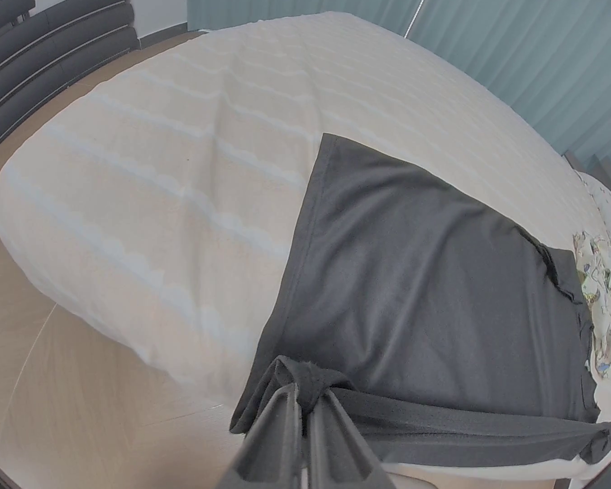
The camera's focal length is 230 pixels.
From the camera's point of view, is the point at (x=86, y=318) or the point at (x=411, y=107) farther away? Answer: the point at (x=411, y=107)
From the camera's point of view, is the point at (x=404, y=77) or the point at (x=238, y=395) farther away? Answer: the point at (x=404, y=77)
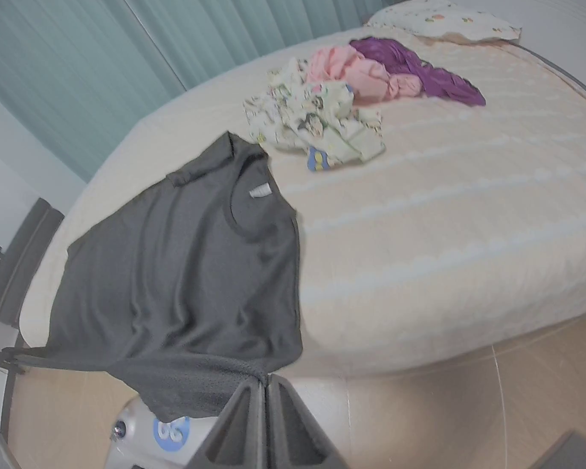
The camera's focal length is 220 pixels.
From the camera's point of view, is the point at (x=418, y=344) or the point at (x=173, y=241) farther away? Answer: the point at (x=173, y=241)
From the camera's point of view, is the point at (x=197, y=237) or the point at (x=445, y=328) farther away? Answer: the point at (x=197, y=237)
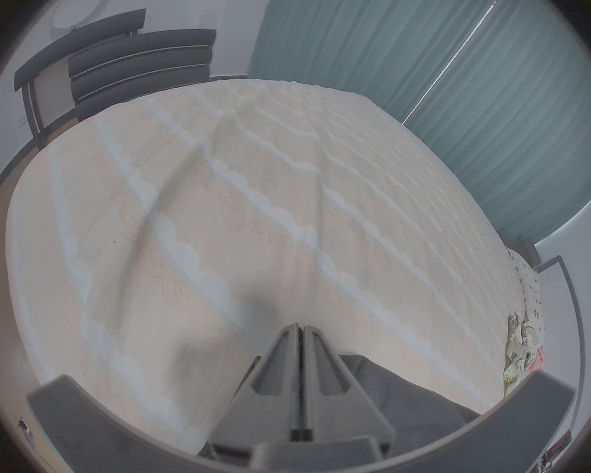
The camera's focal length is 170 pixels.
From the camera's point of view, is the point at (x=438, y=167) or the point at (x=223, y=268) farther away? Answer: the point at (x=438, y=167)
